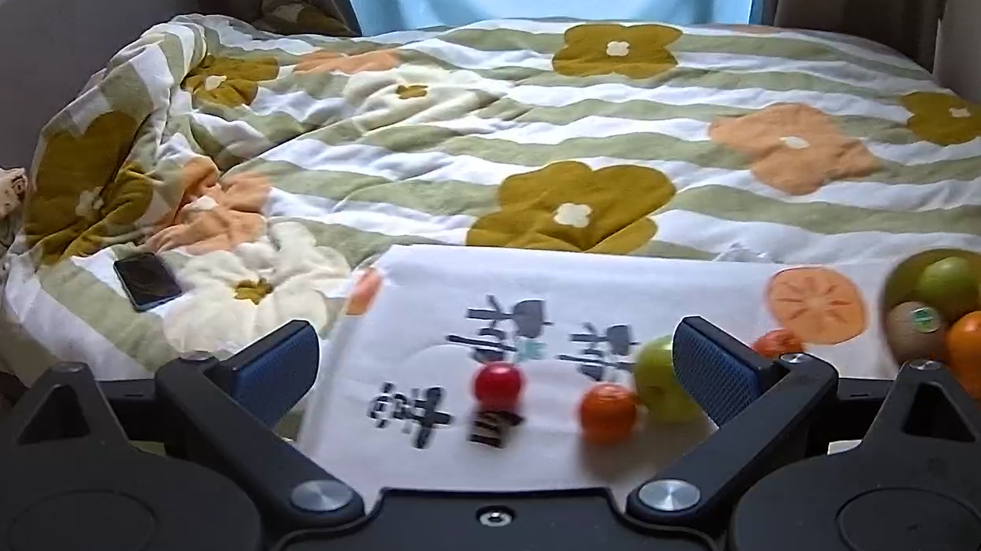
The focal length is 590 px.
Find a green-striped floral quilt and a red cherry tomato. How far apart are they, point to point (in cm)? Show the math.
Green-striped floral quilt: pixel (270, 163), depth ≈ 100.9 cm
Red cherry tomato: pixel (498, 384), depth ≈ 34.6 cm
Gap across the image ≈ 44.1 cm
Depth gap = 100.9 - 34.6 = 66.3 cm
Distance = sqrt(gap across the image^2 + depth gap^2) = sqrt(44.1^2 + 66.3^2) = 79.6 cm
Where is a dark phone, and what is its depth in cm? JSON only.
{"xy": [147, 277], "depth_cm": 76.2}
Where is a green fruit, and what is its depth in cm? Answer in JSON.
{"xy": [661, 395], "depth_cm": 31.3}
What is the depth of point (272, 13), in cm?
162.9
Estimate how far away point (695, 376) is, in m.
0.123
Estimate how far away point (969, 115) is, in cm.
87.2
